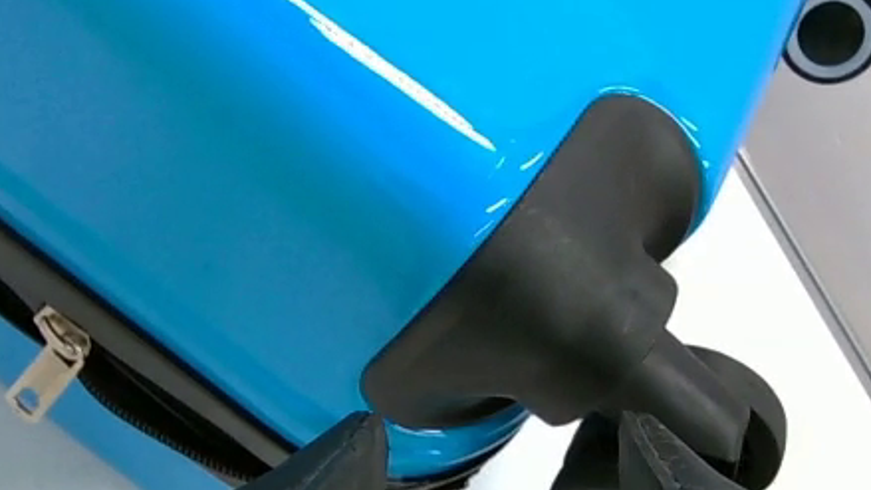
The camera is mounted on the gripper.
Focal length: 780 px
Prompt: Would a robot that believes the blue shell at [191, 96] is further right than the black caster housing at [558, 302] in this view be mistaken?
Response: yes

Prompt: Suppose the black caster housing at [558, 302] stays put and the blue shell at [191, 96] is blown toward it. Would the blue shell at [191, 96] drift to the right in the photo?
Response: yes

